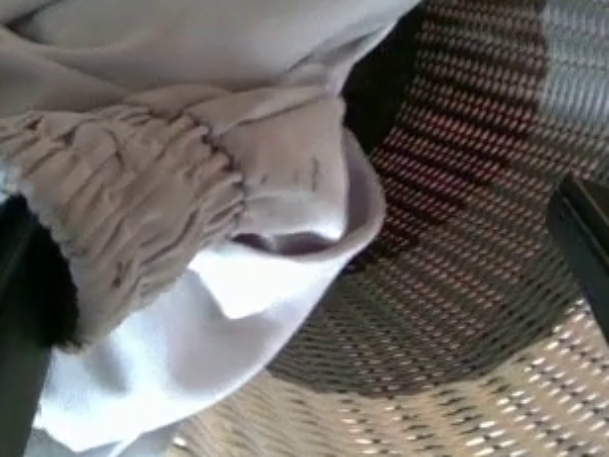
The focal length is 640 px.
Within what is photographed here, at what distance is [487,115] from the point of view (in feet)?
2.057

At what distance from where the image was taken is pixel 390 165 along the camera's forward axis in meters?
0.669

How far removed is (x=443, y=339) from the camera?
49.1 centimetres

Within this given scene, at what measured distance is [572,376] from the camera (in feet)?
1.427

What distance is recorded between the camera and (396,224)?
61.9cm

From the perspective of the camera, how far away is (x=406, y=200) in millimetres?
636

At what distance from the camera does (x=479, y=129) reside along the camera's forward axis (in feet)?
2.062

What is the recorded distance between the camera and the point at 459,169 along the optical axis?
24.61 inches

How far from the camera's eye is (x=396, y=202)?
63.3 cm
